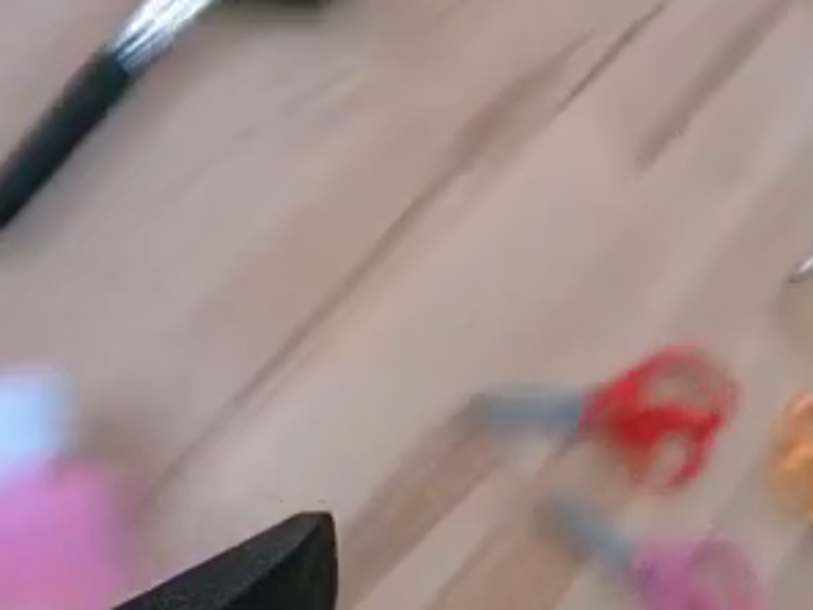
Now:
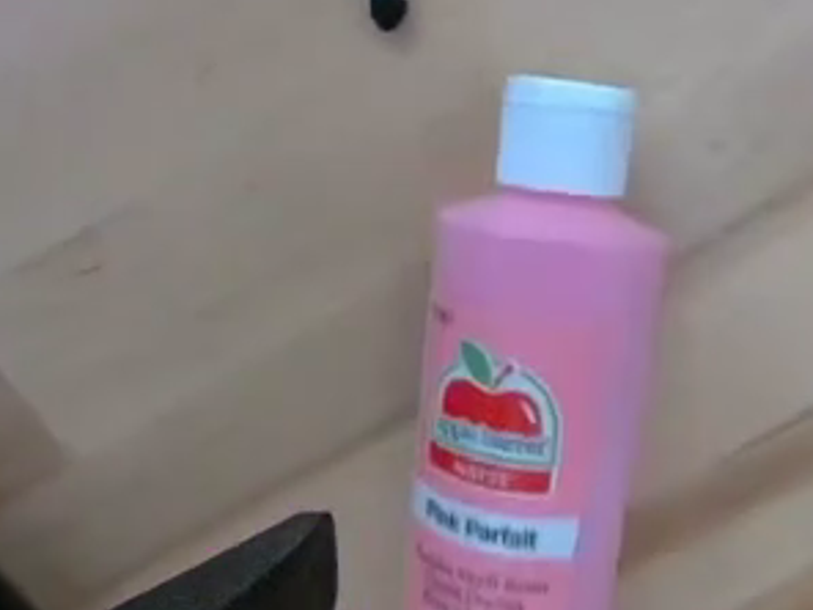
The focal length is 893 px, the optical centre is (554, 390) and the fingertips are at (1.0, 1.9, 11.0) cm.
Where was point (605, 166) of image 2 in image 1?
[43, 432]
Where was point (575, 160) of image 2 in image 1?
[14, 436]
